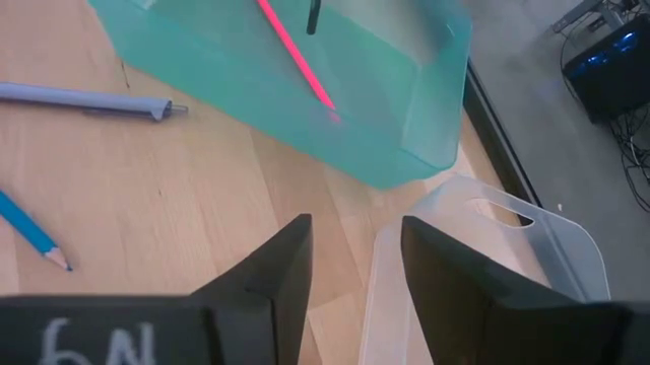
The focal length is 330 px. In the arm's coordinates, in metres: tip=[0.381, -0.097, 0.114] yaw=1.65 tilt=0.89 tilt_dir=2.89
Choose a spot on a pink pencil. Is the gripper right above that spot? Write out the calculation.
Pink pencil: pixel (308, 75)
Where the gripper would land: (268, 290)
Offset right in the image: about 0.017 m
Offset up in the image: about 0.179 m
Image right, in the arm's axes = (cos(yaw), sin(yaw)) = (cos(1.65), sin(1.65)) = (-0.079, 0.997)
Image up, in the arm's axes = (-sin(yaw), cos(yaw)) = (-0.997, -0.079)
Move = offset right * image right + offset up * image up = 0.017 * (-0.079, 0.997) + 0.179 * (-0.997, -0.079) = (-0.180, 0.003) m
Target = tip + move = (0.381, -0.097) + (-0.180, 0.003) = (0.201, -0.094) m
Length of the move = sqrt((-0.180)^2 + 0.003^2) = 0.180 m
Lined up (within 0.02 m)? 0.180 >= 0.02, so no
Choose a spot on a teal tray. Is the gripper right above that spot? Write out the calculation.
Teal tray: pixel (384, 51)
Where the gripper would land: (268, 290)
Offset right in the image: about 0.100 m
Offset up in the image: about 0.245 m
Image right, in the arm's axes = (cos(yaw), sin(yaw)) = (cos(1.65), sin(1.65)) = (-0.079, 0.997)
Image up, in the arm's axes = (-sin(yaw), cos(yaw)) = (-0.997, -0.079)
Move = offset right * image right + offset up * image up = 0.100 * (-0.079, 0.997) + 0.245 * (-0.997, -0.079) = (-0.252, 0.080) m
Target = tip + move = (0.381, -0.097) + (-0.252, 0.080) = (0.129, -0.017) m
Length of the move = sqrt((-0.252)^2 + 0.080^2) = 0.264 m
Lined up (within 0.02 m)? 0.264 >= 0.02, so no
